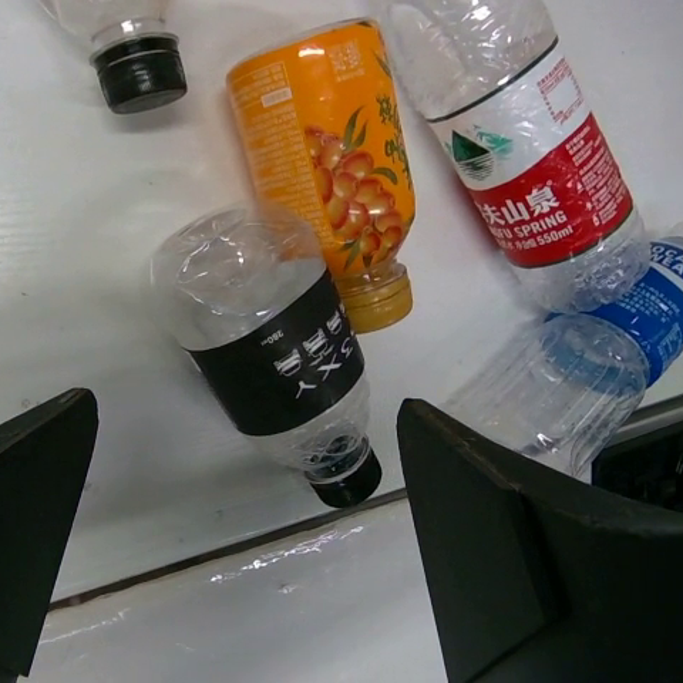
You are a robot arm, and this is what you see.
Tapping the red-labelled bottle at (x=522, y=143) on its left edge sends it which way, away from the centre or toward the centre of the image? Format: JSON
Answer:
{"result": "away from the centre"}
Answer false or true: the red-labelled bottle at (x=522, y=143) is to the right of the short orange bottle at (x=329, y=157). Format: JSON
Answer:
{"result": "true"}
